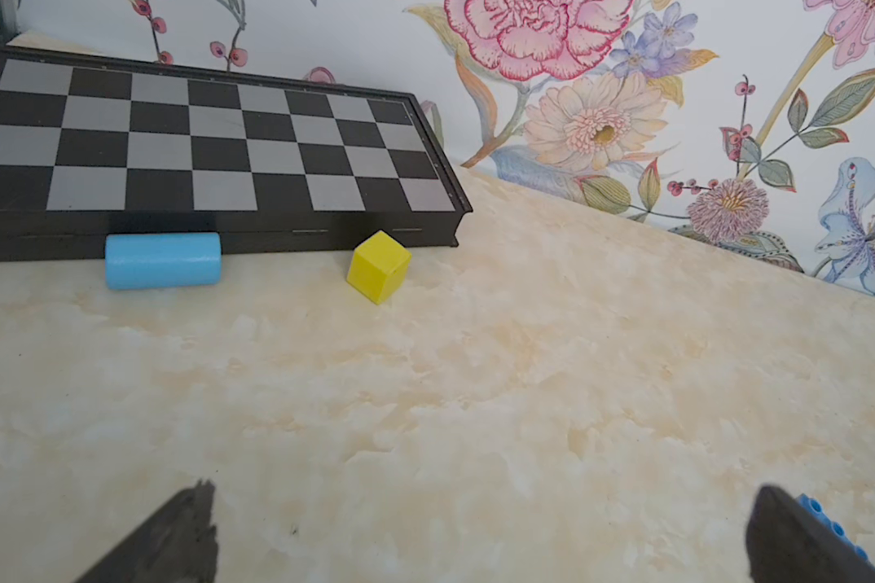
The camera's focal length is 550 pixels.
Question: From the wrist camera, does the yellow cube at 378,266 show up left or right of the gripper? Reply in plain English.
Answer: The answer is left.

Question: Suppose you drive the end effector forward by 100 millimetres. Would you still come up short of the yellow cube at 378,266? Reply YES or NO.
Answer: YES

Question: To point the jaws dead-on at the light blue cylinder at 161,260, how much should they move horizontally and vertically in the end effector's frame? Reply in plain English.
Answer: The gripper should go 181 millimetres to the left and 75 millimetres down.

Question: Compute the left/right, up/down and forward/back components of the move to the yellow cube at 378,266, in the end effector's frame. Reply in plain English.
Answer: The fingertips will meet the yellow cube at 378,266 after a gripper-frame move of 68 millimetres to the left, 105 millimetres down and 243 millimetres forward.

